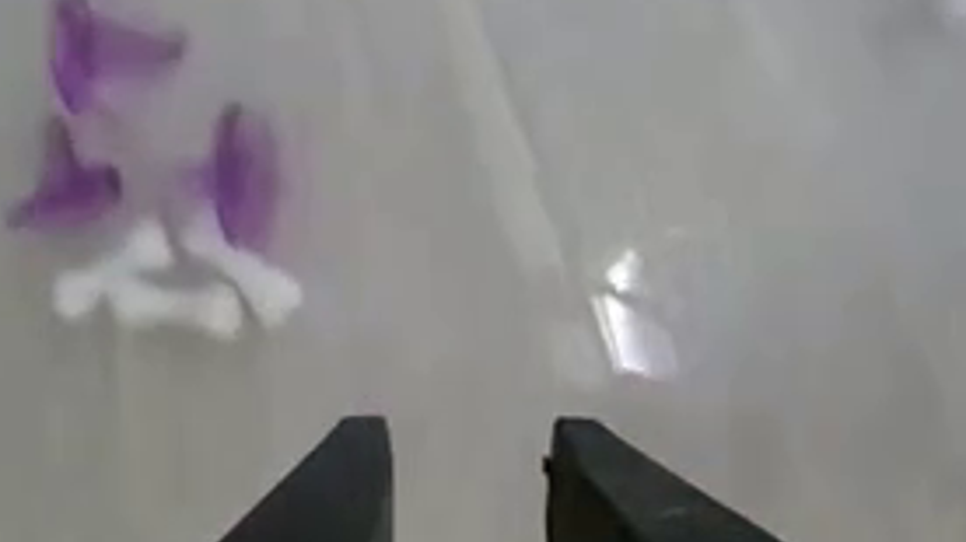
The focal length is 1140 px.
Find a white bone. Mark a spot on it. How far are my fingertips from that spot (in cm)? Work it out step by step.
Where the fingertips would meet: pixel (497, 485), depth ≈ 10.9 cm
White bone: pixel (271, 291), depth ≈ 19.6 cm
Forward = object depth − fingertip depth = 19.6 − 10.9 = 8.7 cm
Right of the fingertips ≈ -3.0 cm
Down from the fingertips ≈ -1.8 cm
Distance = √(forward² + right² + down²) = √(8.7² + (-3.0)² + (-1.8)²) = 9.4 cm
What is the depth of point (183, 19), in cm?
20.5
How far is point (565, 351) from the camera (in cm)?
17.8
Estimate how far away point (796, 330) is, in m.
0.166
